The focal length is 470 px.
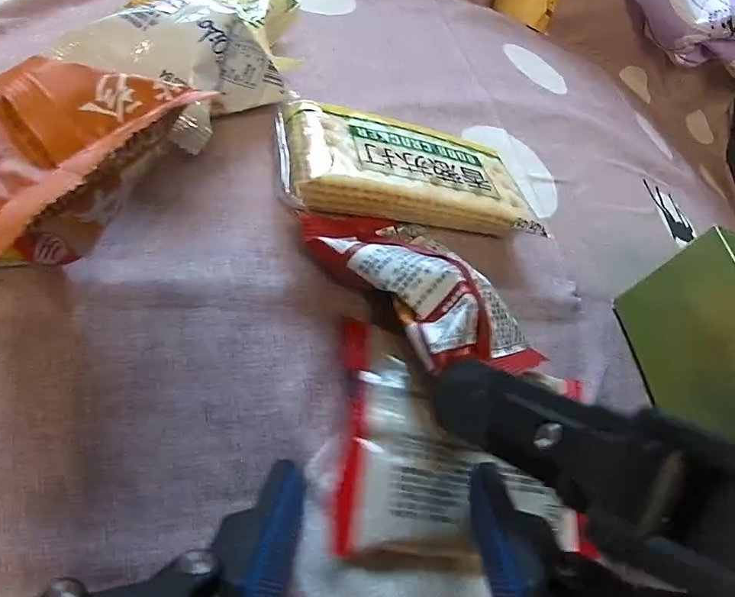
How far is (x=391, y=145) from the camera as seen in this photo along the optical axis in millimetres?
180

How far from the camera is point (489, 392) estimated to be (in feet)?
0.32

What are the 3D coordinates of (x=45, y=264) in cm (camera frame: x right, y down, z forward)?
(-9.4, -1.3, 11.4)

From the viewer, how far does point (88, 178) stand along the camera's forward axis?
0.09 m

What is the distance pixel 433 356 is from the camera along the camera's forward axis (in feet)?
0.42

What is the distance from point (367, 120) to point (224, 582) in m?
0.17

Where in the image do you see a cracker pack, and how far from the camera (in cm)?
(401, 168), 17.3 cm

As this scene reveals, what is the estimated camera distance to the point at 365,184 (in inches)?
6.36

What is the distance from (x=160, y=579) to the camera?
0.07 metres

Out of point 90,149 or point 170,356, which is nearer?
point 90,149

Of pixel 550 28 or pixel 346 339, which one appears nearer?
pixel 346 339

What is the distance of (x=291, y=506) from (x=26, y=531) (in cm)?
7.1

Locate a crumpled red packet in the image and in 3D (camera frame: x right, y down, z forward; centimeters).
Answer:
(432, 294), at (1.9, -0.1, 13.5)

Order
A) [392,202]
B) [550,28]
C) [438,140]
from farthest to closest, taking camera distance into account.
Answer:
[550,28] > [438,140] > [392,202]

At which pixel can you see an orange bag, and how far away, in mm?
[27, 164], 78 mm

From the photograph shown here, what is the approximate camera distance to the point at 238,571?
73 mm

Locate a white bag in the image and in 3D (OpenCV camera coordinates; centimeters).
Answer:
(180, 50), at (-6.5, -8.8, 13.7)

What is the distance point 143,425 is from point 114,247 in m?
0.06

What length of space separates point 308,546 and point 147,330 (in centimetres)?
7.5

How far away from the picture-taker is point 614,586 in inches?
2.50

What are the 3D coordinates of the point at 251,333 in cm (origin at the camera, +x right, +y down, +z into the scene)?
(-3.5, 1.0, 13.8)

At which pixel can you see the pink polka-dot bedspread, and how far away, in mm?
[88,393], 109 mm
